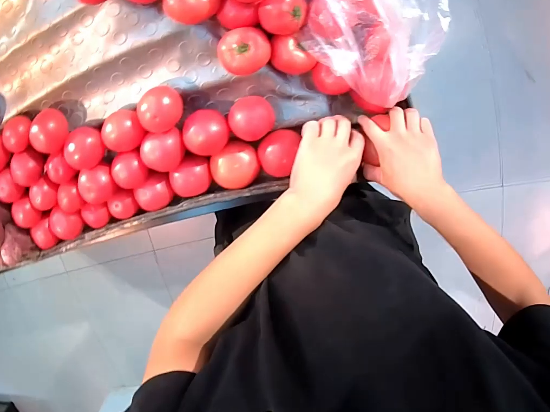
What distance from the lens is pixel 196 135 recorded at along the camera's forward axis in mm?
468

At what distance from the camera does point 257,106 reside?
1.547ft

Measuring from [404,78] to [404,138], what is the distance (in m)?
0.089

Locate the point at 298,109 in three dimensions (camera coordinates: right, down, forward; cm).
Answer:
(3.5, -15.4, 51.2)

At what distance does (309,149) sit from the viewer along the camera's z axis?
445 mm

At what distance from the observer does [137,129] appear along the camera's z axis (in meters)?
0.466

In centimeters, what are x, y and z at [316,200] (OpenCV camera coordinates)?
(5.3, -0.8, 43.3)

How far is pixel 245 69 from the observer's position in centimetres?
41.3

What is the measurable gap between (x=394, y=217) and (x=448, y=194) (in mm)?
127

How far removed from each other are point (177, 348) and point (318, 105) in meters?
0.407

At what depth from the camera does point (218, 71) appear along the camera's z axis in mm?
451

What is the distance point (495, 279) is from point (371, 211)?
22.3 centimetres

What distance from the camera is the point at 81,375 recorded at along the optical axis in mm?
1730

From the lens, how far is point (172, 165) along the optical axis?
0.501 m

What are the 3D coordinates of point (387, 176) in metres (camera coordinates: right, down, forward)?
(0.155, -0.044, 0.448)

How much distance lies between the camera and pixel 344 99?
53.3cm
